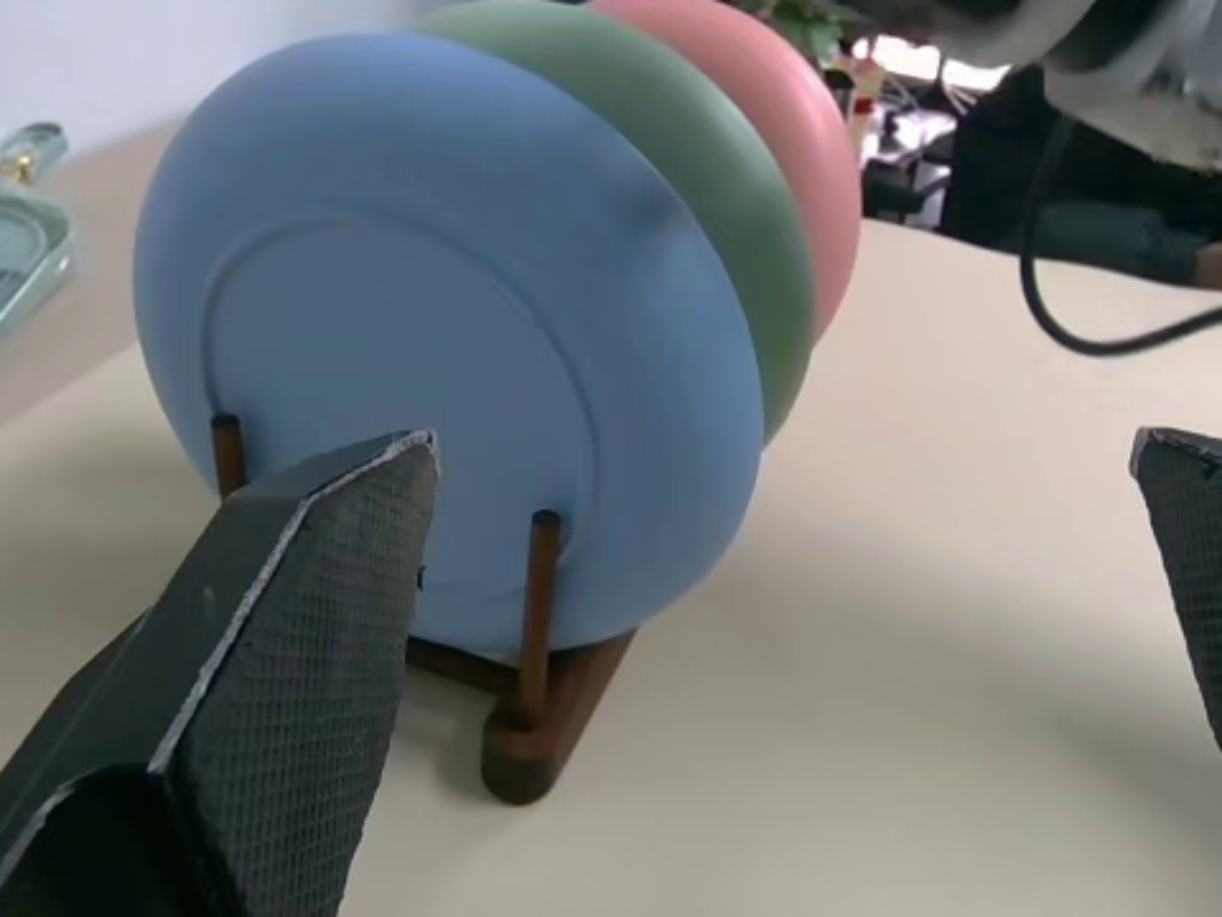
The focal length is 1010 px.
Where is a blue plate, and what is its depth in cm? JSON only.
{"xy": [398, 233], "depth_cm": 22.9}
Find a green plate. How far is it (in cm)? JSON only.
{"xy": [670, 110], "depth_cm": 27.5}
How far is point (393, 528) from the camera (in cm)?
8.9
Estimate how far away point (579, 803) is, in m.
0.29
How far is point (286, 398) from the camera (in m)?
0.26
